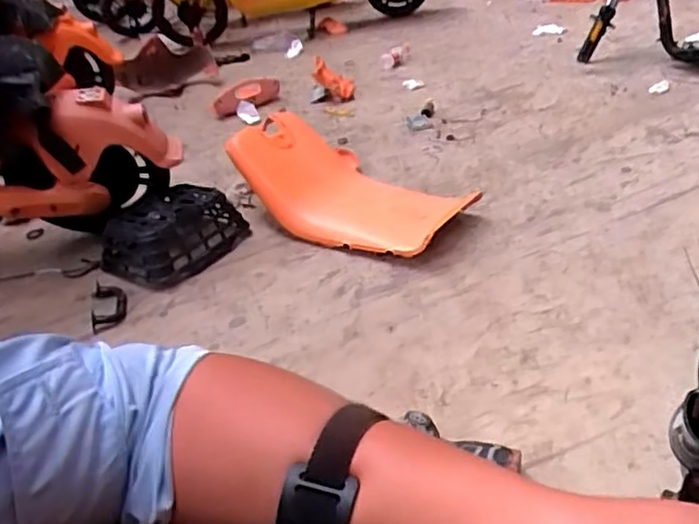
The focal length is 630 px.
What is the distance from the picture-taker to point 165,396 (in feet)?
1.156

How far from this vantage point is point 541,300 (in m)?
1.361

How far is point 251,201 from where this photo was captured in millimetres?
1874

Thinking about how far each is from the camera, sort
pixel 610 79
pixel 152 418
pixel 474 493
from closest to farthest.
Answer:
pixel 474 493 < pixel 152 418 < pixel 610 79

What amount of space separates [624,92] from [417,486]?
8.071ft

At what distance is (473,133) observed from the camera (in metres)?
2.232

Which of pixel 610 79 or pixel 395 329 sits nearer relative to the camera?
pixel 395 329

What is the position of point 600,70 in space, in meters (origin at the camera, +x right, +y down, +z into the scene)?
(1.054, -0.805, 2.587)

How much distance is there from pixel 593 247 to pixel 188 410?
136.2 cm

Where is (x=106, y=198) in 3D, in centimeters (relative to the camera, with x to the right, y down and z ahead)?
(-62.0, -16.2, 164.7)

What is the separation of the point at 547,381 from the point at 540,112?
143.2cm

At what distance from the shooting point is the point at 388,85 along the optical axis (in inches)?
110.33

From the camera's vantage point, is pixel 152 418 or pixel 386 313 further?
pixel 386 313

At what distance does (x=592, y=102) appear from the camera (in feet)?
7.456

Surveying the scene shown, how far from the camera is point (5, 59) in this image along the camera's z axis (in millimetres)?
1405

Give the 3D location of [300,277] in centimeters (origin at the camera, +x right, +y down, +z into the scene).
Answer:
(-11.8, 3.9, 154.6)

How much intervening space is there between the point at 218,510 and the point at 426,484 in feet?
0.378

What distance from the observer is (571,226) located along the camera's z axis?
62.96 inches

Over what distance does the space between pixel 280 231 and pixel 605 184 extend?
0.932 metres

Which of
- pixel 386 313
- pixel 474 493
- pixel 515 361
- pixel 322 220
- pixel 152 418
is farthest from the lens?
pixel 322 220

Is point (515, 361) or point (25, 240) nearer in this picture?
point (515, 361)

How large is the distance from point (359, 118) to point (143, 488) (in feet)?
6.883

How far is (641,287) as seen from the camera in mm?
1346
